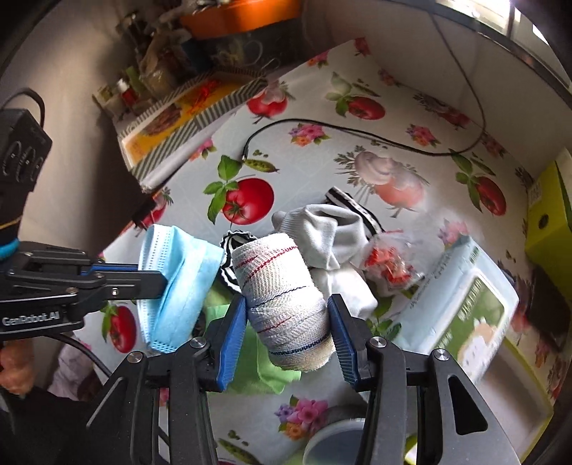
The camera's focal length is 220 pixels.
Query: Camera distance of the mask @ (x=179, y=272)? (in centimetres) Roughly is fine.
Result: Somewhere near 13 centimetres.
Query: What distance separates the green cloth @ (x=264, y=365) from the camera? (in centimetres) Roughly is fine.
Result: I'd estimate 14 centimetres.
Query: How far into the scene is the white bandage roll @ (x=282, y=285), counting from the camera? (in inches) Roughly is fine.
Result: 4 inches from the camera.
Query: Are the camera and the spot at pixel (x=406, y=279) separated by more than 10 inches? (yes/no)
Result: no
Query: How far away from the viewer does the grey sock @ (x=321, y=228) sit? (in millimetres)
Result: The depth is 180 millimetres.
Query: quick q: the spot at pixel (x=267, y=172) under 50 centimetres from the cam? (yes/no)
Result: yes
